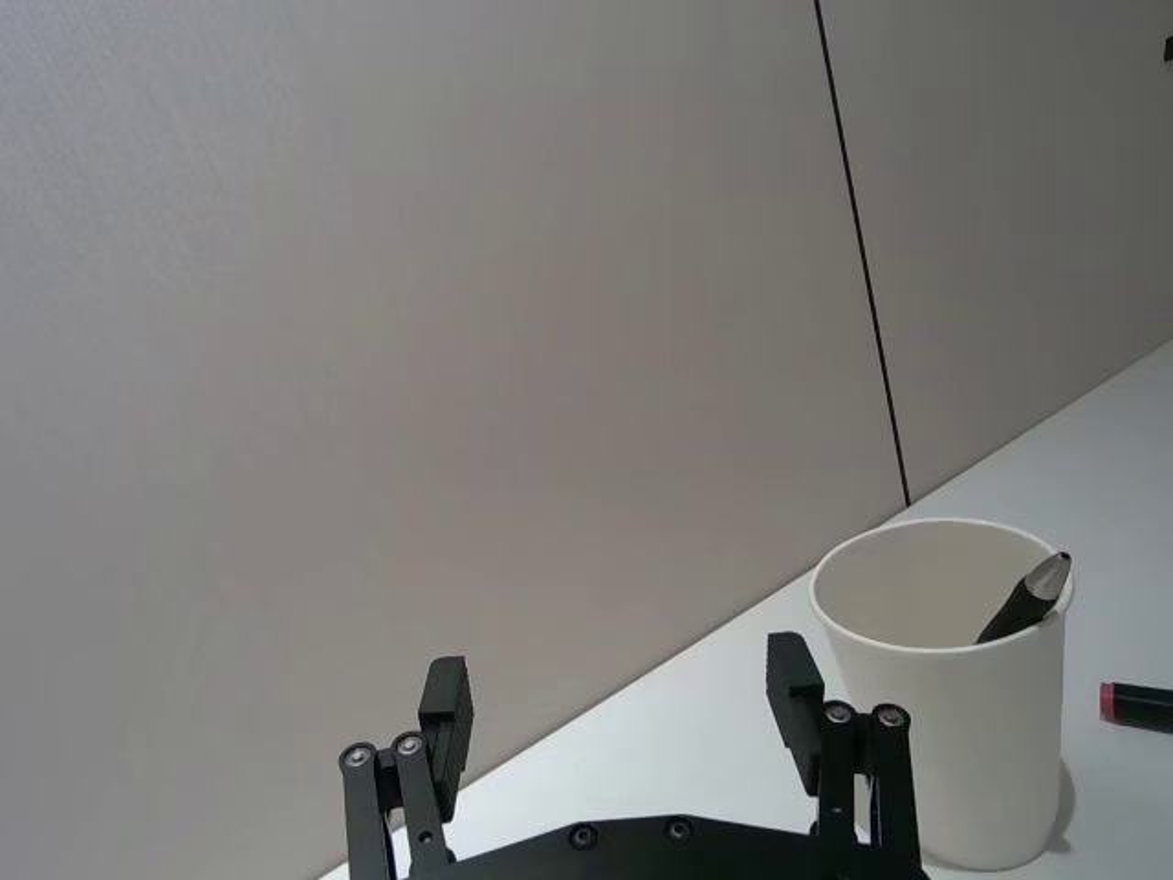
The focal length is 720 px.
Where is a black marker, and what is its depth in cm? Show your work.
Pixel: (1036, 594)
Endpoints: (996, 639), (1068, 556)
Span in pixels = √((1068 - 996)² + (639 - 556)²) = 110 px
True span ≈ 3.6 cm
Depth = focal length · true span / span in pixels = 720 · 3.6 / 110 = 23.6 cm
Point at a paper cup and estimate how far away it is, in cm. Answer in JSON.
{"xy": [906, 594], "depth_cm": 30.8}
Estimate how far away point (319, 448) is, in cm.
33.7
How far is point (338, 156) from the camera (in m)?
0.32
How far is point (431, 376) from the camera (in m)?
0.36
